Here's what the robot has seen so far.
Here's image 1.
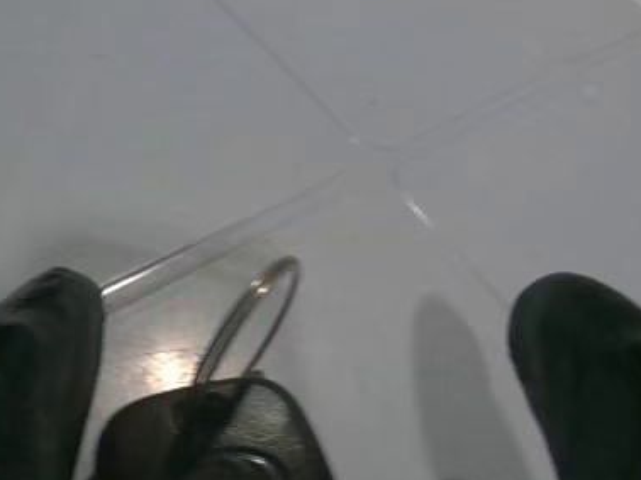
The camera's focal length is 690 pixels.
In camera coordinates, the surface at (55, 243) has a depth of 12 centimetres.
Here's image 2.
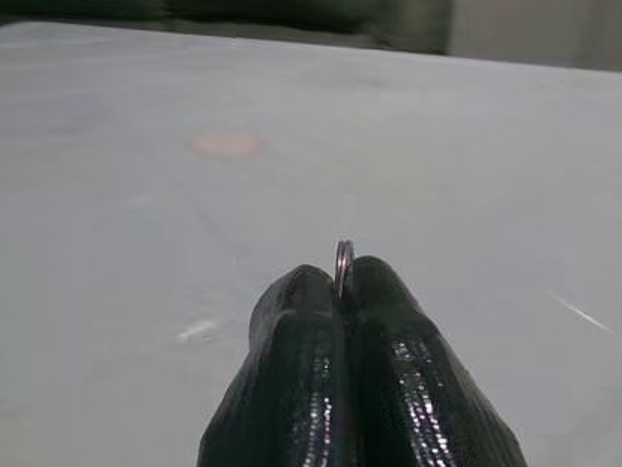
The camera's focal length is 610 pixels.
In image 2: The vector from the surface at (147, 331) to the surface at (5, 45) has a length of 58 centimetres.
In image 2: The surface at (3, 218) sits 28 centimetres from the camera.
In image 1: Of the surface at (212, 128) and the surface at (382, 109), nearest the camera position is the surface at (212, 128).
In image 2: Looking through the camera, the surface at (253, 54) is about 71 centimetres away.
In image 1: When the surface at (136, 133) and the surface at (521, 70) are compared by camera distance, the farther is the surface at (521, 70).
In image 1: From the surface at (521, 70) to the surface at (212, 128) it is 12 centimetres.
